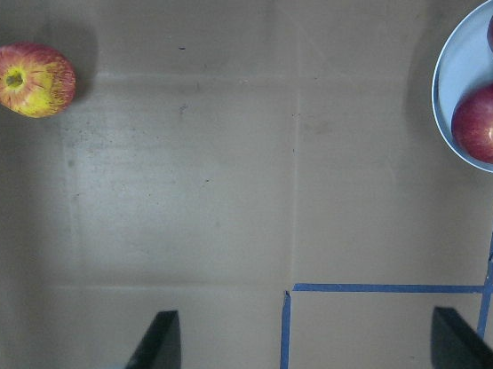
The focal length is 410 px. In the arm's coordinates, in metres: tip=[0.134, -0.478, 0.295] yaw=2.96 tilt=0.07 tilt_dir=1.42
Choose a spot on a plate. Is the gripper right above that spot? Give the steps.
Plate: pixel (467, 66)
Where the gripper would land: (285, 177)
Offset right in the picture ≈ 0.189 m
Offset up in the picture ≈ 0.113 m
Picture right, in the arm's axes = (cos(yaw), sin(yaw)) = (cos(2.96), sin(2.96)) = (-0.984, 0.181)
Picture up, in the arm's axes = (-sin(yaw), cos(yaw)) = (-0.181, -0.984)
Move = offset right × picture right + offset up × picture up = 0.189 × (-0.984, 0.181) + 0.113 × (-0.181, -0.984) = (-0.206, -0.077) m
Target = tip + move = (0.134, -0.478) + (-0.206, -0.077) = (-0.072, -0.555) m
Length of the move = √((-0.206)² + (-0.077)²) = 0.220 m
Lined up (within 0.02 m)? 0.220 ≥ 0.02, so no
